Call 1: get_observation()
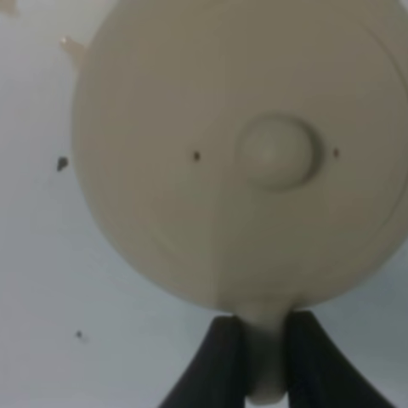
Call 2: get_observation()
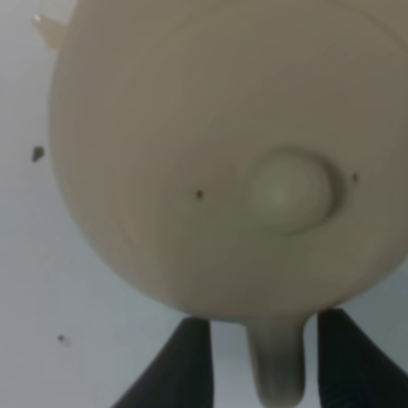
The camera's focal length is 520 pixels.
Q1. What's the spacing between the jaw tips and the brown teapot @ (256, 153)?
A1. approx. 4.4 cm

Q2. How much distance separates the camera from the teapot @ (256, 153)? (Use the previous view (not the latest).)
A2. approx. 15.2 cm

